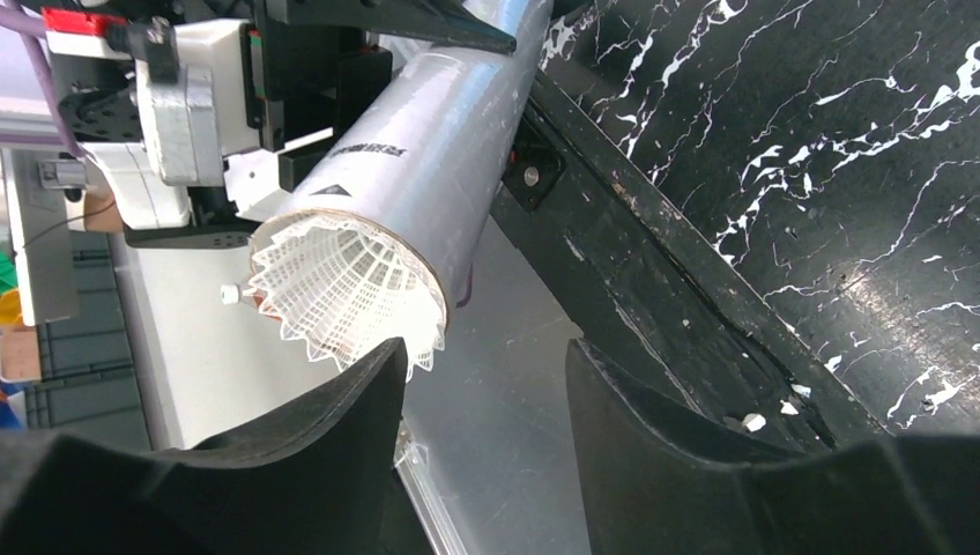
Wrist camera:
Question: Gripper needs clearance from the meshed shuttlecock near (x=351, y=294). Right or left?
Answer: right

Question: To bring the meshed shuttlecock near (x=351, y=294) to the small white scrap near (x=754, y=421), should the robot move it toward the left or the right side of the image?
Answer: right

Question: If the robot picked up the small white scrap near (x=754, y=421), which way would it have to carry it in the image to reach the meshed shuttlecock near (x=351, y=294), down or up?
Answer: up

Question: Does the small white scrap near (x=754, y=421) have to move farther from or closer to the camera to get to the meshed shuttlecock near (x=351, y=294)?
Answer: closer

